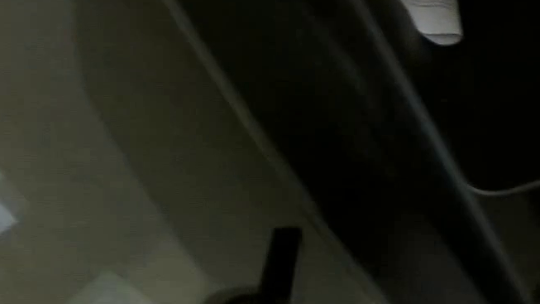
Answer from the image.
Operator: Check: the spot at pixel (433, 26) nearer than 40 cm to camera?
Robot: no
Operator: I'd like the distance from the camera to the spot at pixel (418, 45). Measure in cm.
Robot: approx. 62.2 cm
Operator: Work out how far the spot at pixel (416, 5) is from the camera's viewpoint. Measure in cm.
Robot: approx. 66.3 cm
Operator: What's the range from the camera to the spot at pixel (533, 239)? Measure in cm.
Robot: approx. 46.0 cm
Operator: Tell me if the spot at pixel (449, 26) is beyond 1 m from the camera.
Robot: no
